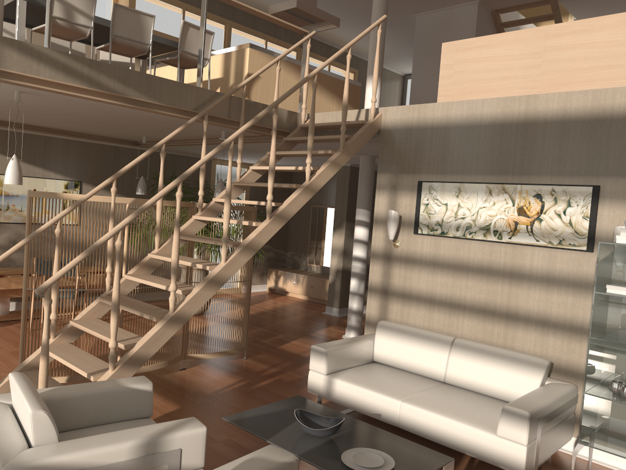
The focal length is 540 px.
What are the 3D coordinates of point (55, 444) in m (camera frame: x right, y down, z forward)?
(-1.11, 0.90, 2.33)

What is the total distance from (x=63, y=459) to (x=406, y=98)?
40.3 feet

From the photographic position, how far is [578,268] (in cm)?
405

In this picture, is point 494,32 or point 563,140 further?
point 494,32

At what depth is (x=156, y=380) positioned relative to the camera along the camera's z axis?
4935 millimetres

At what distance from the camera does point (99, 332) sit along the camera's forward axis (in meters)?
3.86

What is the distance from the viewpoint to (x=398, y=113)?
5150 mm

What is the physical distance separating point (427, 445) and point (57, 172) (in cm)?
610

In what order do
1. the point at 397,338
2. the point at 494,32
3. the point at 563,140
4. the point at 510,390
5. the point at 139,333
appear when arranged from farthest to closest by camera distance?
the point at 494,32
the point at 139,333
the point at 397,338
the point at 563,140
the point at 510,390

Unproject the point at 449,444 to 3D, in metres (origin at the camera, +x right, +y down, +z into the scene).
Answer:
(0.89, 1.36, 3.52)

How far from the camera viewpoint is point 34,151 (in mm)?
7250

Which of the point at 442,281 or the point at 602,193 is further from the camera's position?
the point at 442,281

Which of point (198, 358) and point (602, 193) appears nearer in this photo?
point (602, 193)

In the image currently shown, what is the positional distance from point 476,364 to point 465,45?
2.81m

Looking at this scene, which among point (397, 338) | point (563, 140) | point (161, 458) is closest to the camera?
point (161, 458)

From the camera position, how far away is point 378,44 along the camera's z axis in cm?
518

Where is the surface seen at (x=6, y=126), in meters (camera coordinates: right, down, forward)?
(-3.88, -1.37, 6.87)

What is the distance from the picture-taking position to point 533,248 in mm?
4271

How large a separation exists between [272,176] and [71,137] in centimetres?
455

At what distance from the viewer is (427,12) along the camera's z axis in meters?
9.10

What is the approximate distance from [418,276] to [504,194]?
108 cm

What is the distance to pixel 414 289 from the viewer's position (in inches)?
197

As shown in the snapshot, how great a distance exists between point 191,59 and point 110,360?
355 cm
